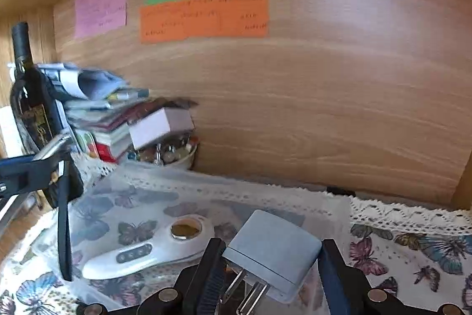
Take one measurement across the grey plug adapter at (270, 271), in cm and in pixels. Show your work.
Physical size ≈ 3.6 cm
Edges: (226, 247), (299, 288)
Size in pixels = √((299 - 226)² + (288 - 247)²) = 84 px
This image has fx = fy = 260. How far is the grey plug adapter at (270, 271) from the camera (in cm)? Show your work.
Distance = focal length × physical size / size in pixels = 260 × 3.6 / 84 = 11.1 cm
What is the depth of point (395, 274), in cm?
23.6
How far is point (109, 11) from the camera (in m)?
0.296
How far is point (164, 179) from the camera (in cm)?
32.4
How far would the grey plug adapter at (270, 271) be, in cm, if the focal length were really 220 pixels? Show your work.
Distance = focal length × physical size / size in pixels = 220 × 3.6 / 84 = 9.4 cm
